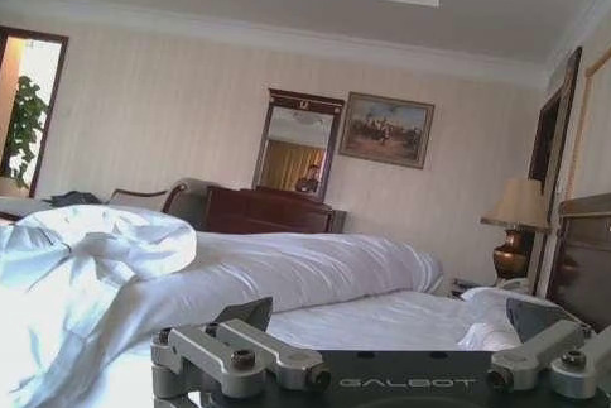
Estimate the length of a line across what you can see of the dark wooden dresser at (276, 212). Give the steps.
True size ~ 121.7 cm
Edge pixels: (206, 209), (345, 216)
Apparent size = sqrt((345 - 206)**2 + (216 - 209)**2) = 139 px
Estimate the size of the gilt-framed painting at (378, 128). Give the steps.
True size ~ 78.5 cm
Edge pixels: (345, 122), (428, 137)
Apparent size = sqrt((428 - 345)**2 + (137 - 122)**2) = 84 px
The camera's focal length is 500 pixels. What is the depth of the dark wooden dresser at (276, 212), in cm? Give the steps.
Distance from the camera = focal length * true size / apparent size = 500 * 121.7 / 139 = 437.8 cm
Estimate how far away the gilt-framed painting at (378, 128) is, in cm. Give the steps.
Distance from the camera = focal length * true size / apparent size = 500 * 78.5 / 84 = 467.3 cm
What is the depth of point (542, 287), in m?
2.97
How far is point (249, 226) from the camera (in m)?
4.22
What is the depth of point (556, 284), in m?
2.54
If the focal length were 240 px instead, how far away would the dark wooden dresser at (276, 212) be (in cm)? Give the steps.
Distance from the camera = focal length * true size / apparent size = 240 * 121.7 / 139 = 210.1 cm
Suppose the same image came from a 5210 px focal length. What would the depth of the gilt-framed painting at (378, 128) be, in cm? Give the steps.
Distance from the camera = focal length * true size / apparent size = 5210 * 78.5 / 84 = 4868.9 cm
